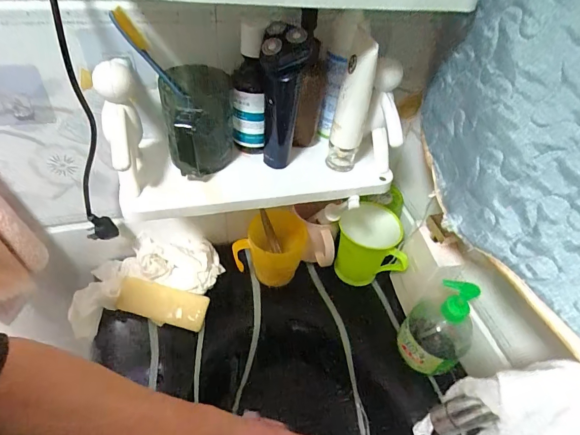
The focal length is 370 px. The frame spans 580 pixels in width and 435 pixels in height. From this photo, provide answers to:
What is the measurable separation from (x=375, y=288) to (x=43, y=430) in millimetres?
478

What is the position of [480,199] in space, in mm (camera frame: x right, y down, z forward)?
(186, -18, 366)

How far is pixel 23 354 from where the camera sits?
319 mm

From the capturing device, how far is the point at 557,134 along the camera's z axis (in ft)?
1.022

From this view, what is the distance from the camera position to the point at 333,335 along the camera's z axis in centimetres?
59.7

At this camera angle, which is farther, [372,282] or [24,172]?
[372,282]

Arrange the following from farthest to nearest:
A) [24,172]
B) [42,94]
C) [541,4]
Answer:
1. [24,172]
2. [42,94]
3. [541,4]

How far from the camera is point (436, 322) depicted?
49.6 centimetres

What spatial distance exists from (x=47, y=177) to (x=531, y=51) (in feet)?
1.783

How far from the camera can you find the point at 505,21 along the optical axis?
32.6 centimetres

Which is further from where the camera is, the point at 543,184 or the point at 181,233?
the point at 181,233

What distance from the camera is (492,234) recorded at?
0.359m

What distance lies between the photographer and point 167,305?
0.543 meters

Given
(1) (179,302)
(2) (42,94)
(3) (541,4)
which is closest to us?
(3) (541,4)

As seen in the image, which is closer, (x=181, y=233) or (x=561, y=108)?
(x=561, y=108)

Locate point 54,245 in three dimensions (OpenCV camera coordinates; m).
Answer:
(-0.345, 0.041, 0.547)

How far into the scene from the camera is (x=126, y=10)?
14.78 inches

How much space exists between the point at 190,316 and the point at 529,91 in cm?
48.2

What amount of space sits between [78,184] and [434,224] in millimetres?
482

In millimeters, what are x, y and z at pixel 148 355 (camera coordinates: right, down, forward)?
(-210, 206, 557)

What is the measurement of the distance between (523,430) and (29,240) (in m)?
0.588

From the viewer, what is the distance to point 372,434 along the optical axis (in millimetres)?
527

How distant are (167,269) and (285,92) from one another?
327 mm
